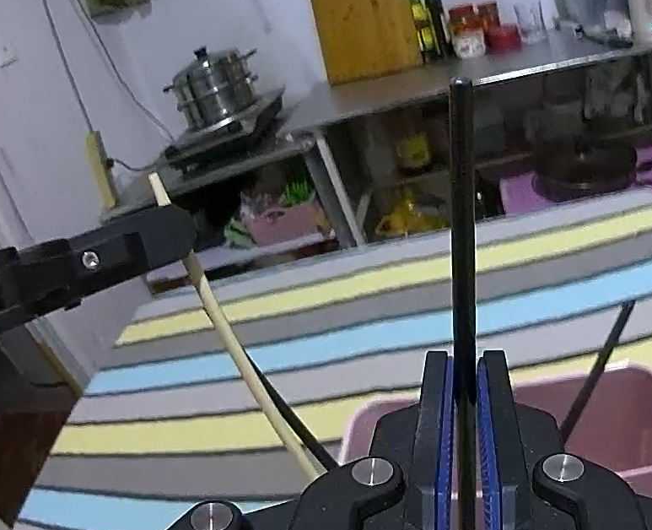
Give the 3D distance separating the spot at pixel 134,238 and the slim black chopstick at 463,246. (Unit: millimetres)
Roughly 102 millimetres

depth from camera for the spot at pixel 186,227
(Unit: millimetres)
Roughly 170 millimetres

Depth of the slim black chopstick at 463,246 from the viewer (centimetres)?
Roughly 10.3 centimetres

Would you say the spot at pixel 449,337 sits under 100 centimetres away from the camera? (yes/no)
Yes

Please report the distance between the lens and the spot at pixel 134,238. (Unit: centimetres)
Roughly 15.4 centimetres

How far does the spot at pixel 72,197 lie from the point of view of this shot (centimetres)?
Roughly 142.6 centimetres

